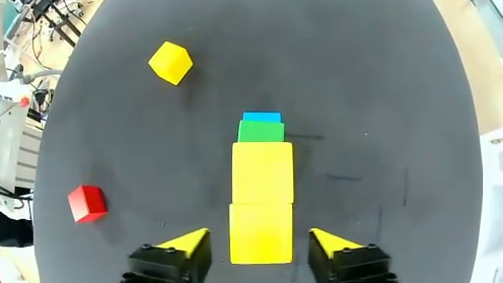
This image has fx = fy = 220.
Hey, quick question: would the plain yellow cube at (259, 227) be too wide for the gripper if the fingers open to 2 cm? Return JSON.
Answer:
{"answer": true}
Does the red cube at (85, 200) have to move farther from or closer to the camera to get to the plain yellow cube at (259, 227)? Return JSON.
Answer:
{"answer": "closer"}
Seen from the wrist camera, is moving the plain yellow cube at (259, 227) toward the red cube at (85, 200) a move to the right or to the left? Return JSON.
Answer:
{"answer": "left"}
